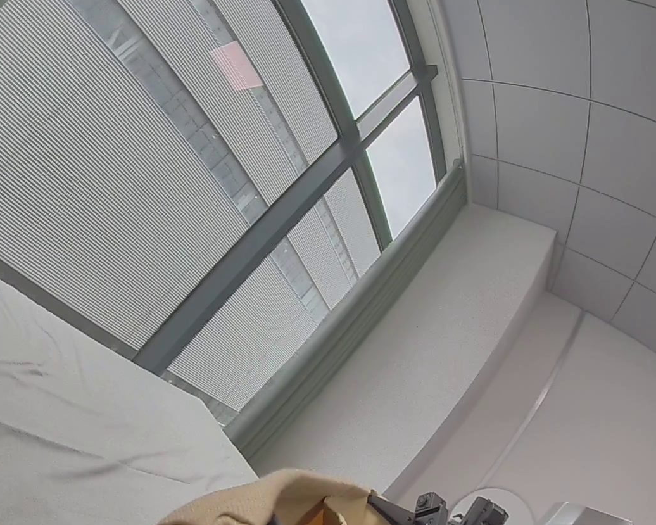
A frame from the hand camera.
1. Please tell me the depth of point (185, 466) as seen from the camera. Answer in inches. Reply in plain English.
Looks like 28.5 inches.
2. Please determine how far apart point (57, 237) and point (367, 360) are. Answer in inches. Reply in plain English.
It's about 75.9 inches.
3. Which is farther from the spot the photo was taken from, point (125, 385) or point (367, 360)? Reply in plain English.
It's point (367, 360).
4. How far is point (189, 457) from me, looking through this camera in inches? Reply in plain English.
31.2 inches.
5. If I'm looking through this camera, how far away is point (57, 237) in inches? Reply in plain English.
Around 35.7 inches.
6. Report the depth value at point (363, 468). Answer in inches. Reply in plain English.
It's roughly 68.6 inches from the lens.
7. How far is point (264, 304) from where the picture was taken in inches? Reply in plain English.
66.4 inches.
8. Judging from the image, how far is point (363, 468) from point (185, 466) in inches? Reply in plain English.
My estimate is 53.5 inches.
